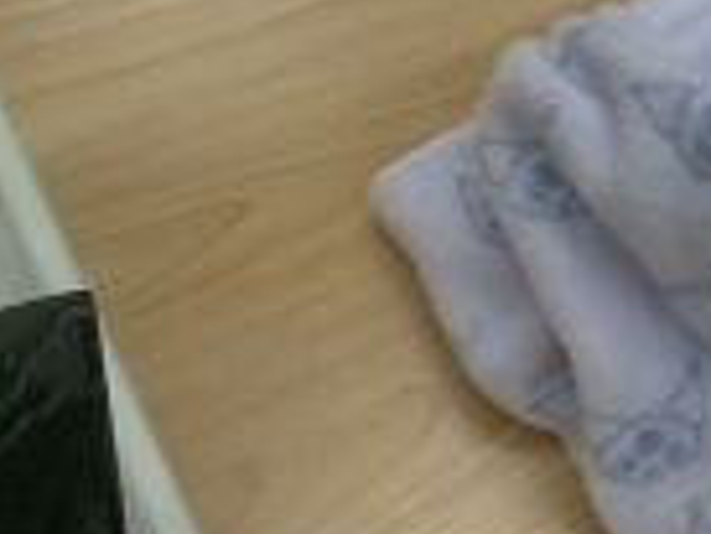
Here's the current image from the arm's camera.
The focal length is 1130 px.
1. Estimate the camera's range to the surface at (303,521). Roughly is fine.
24 cm
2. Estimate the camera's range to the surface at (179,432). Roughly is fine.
25 cm
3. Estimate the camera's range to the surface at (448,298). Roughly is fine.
25 cm
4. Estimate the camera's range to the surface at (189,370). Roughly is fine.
26 cm
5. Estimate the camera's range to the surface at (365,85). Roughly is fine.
30 cm
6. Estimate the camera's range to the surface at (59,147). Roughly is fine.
29 cm
